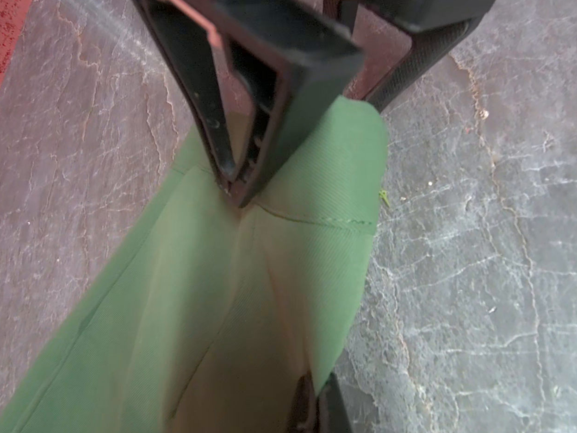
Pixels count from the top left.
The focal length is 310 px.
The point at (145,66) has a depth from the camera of 11.1 inches.
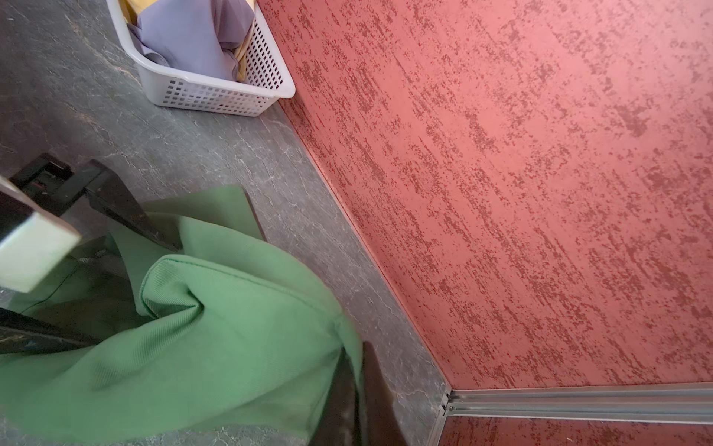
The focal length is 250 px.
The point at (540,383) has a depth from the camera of 18.9 inches.
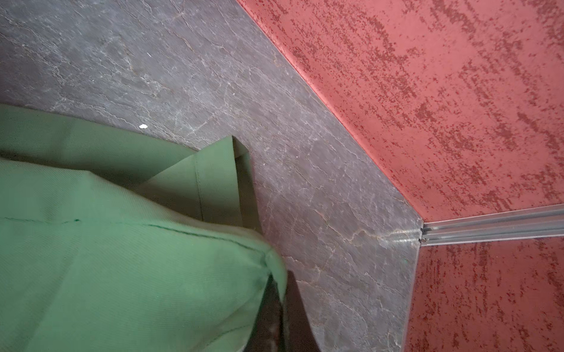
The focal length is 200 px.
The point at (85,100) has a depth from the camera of 8.0 inches.
